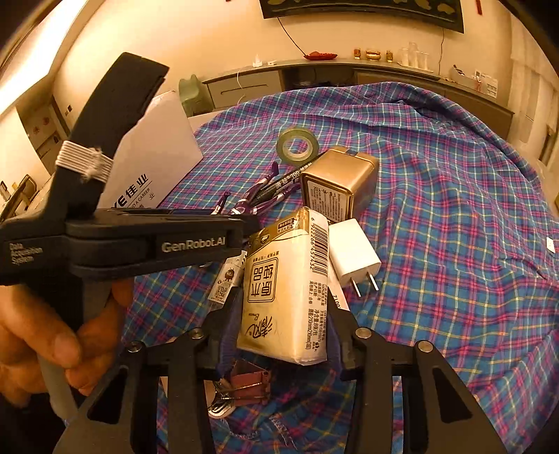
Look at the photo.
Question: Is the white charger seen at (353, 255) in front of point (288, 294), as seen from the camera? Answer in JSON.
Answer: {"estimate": false}

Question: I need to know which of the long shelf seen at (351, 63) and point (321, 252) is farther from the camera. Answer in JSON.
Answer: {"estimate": "long shelf seen at (351, 63)"}

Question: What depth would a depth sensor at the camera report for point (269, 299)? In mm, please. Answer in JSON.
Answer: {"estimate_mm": 100}

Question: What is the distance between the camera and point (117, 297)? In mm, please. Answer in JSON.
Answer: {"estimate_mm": 63}

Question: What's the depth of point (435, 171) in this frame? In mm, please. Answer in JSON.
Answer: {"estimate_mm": 167}

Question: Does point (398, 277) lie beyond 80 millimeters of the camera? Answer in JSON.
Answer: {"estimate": true}

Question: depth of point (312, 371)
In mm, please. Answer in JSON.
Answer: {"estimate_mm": 100}

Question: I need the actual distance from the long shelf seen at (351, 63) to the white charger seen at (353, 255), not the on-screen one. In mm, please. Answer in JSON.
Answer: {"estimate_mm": 1380}

